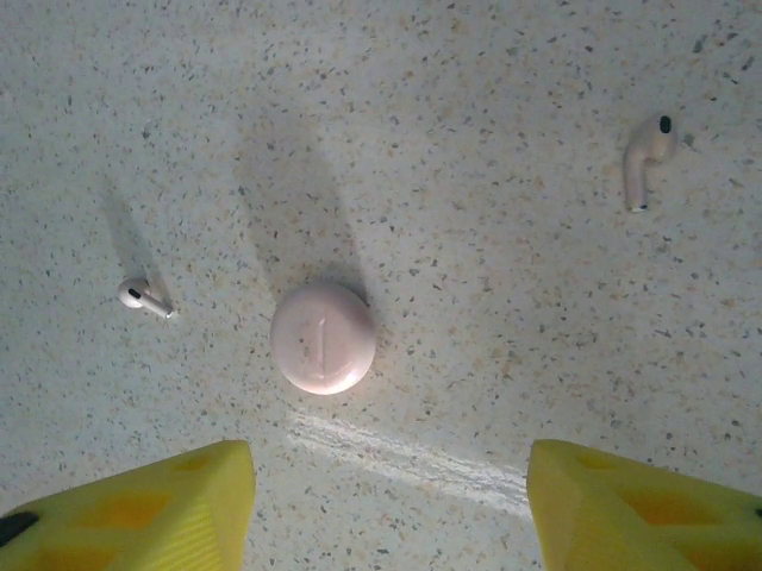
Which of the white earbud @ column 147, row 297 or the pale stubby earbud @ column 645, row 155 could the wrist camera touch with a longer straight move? the white earbud
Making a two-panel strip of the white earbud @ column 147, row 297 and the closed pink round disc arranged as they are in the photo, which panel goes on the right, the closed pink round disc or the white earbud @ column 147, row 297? the closed pink round disc
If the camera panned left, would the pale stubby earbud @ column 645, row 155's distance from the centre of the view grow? yes
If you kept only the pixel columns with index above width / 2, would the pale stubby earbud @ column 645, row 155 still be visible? yes
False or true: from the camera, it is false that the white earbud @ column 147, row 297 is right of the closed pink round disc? true
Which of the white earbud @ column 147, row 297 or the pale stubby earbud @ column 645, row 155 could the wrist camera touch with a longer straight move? the white earbud
